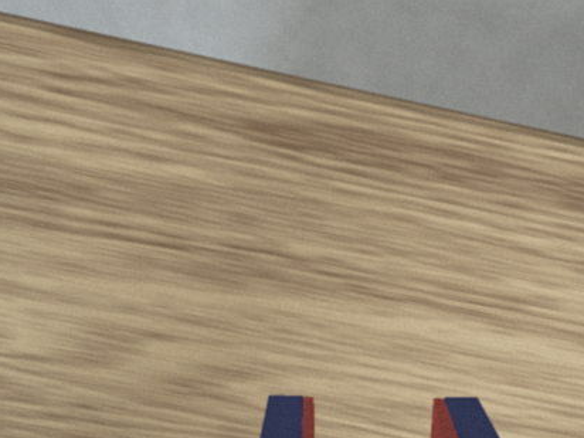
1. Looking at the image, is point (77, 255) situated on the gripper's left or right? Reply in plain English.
In the photo, point (77, 255) is found to the left of the gripper.
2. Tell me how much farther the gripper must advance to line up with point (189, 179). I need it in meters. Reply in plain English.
The fingertips would come level with point (189, 179) after a forward move of 0.066 m.
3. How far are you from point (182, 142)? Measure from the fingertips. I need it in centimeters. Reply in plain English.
The gap between the jaw tips and point (182, 142) is about 10.1 cm.
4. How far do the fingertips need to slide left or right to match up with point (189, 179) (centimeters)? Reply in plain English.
The lateral move that lines the hand up with point (189, 179) is 5.3 cm left.
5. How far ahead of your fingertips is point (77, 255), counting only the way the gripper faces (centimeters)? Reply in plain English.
In the pointing direction, the distance still to close between the jaws and point (77, 255) is 6.6 cm.
